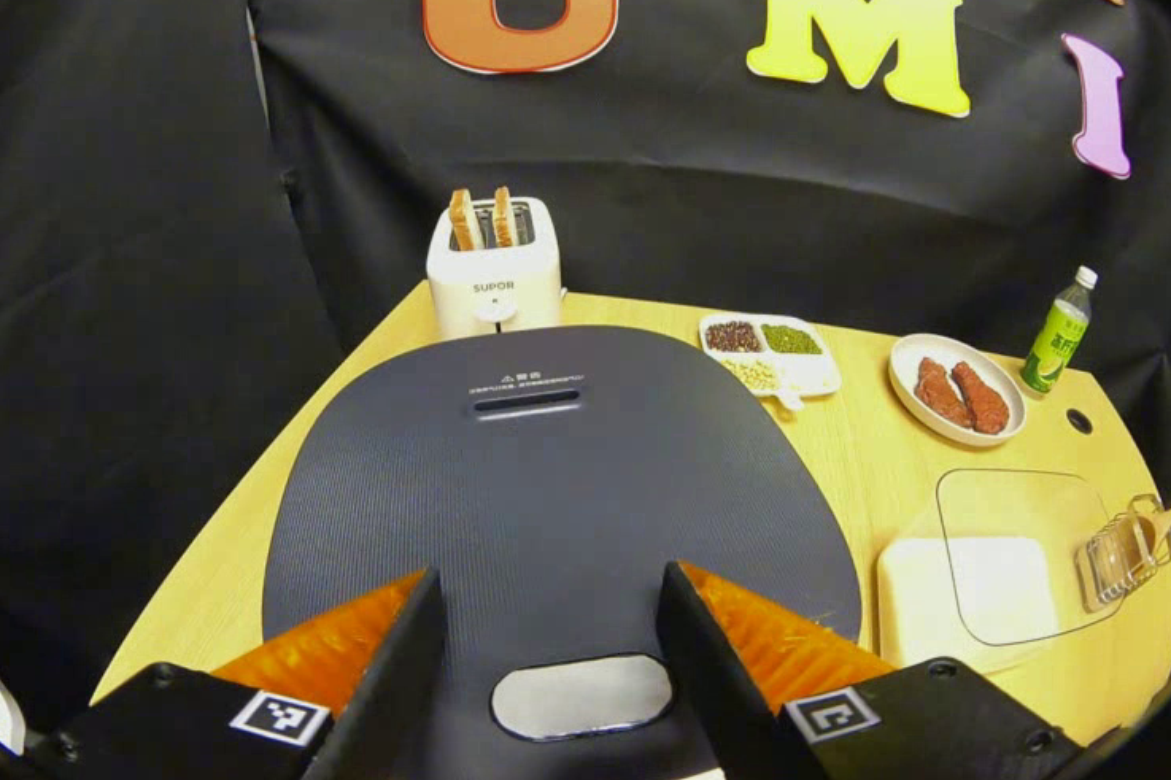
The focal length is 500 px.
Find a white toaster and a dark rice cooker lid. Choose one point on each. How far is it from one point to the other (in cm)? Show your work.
White toaster: pixel (493, 262), depth: about 42.9 cm
Dark rice cooker lid: pixel (553, 501), depth: about 16.7 cm
Offset in the image plane: about 17.2 cm
Depth offset = 42.9 - 16.7 = 26.2 cm
Straight-line distance = sqrt(offset in the image plane^2 + depth offset^2) = sqrt(17.2^2 + 26.2^2) = 31.3 cm
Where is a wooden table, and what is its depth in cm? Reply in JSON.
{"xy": [871, 501], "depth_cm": 37.8}
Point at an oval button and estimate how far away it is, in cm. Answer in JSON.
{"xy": [582, 696], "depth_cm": 10.5}
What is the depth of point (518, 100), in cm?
61.2
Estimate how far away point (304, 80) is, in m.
0.579
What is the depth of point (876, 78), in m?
0.491
